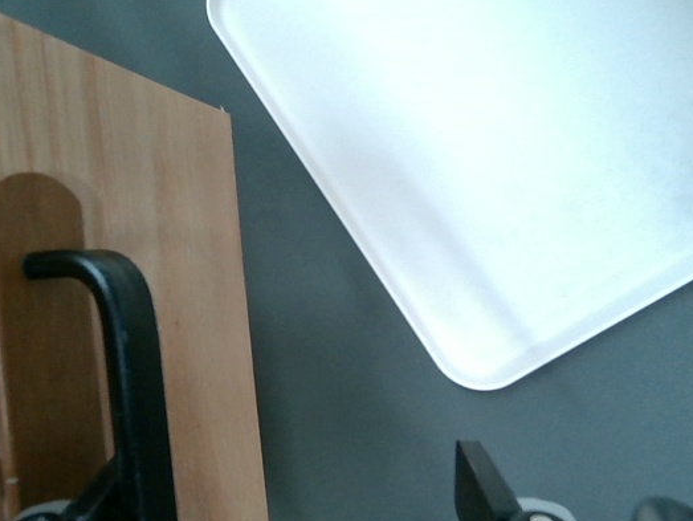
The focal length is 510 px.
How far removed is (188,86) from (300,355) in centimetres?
24.5

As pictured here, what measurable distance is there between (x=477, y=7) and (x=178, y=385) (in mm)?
300

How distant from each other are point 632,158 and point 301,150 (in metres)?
0.22

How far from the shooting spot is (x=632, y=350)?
1.024 feet

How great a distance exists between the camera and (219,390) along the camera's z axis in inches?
8.53

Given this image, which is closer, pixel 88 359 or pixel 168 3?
pixel 88 359

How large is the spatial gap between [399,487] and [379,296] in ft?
0.47

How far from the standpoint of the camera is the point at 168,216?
0.20 m

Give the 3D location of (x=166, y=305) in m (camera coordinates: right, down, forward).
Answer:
(-0.070, 0.017, 0.194)

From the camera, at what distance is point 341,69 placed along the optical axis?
378mm

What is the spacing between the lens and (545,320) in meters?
0.33

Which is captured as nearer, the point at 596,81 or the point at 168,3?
the point at 596,81

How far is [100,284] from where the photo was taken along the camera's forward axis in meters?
0.12

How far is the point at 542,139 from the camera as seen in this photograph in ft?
1.07

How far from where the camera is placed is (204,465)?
19.8 cm

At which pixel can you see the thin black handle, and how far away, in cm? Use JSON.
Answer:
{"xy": [134, 393], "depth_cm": 11.7}

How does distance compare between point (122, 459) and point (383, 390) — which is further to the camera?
point (383, 390)

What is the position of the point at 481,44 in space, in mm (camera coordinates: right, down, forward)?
(88, -142, 340)
